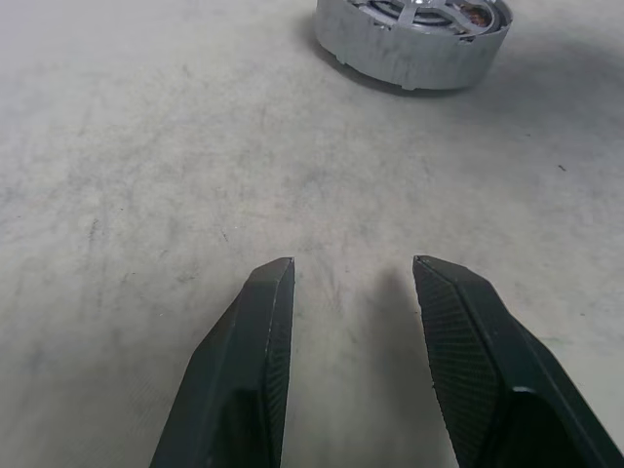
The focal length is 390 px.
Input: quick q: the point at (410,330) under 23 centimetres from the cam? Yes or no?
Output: yes
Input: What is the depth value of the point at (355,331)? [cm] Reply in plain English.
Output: Looking through the camera, the point at (355,331) is about 9.4 centimetres away.
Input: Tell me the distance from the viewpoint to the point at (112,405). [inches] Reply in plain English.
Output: The estimated depth of the point at (112,405) from the camera is 3.0 inches.
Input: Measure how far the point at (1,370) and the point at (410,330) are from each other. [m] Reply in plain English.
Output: Taking depth into account, the point at (1,370) and the point at (410,330) are 0.091 metres apart.
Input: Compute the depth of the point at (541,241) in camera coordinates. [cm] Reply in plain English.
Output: Looking through the camera, the point at (541,241) is about 12.2 centimetres away.
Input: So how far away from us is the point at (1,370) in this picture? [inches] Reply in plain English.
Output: Seen from the camera, the point at (1,370) lies at a depth of 3.1 inches.
